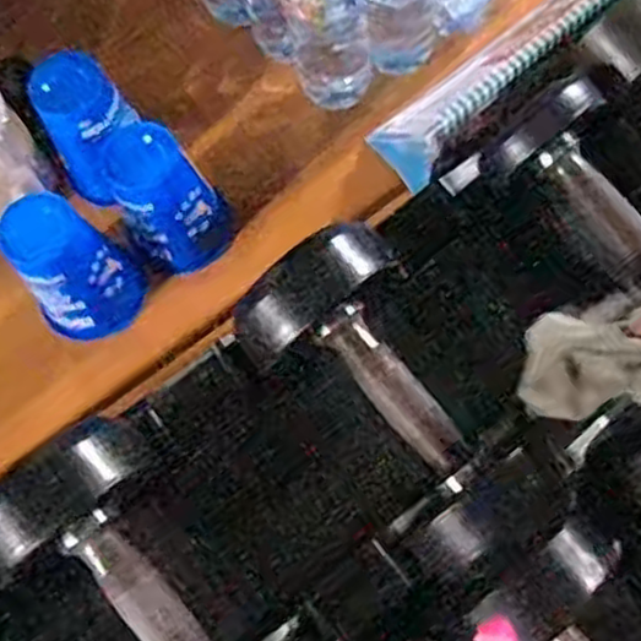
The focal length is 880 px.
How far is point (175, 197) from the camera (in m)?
0.658
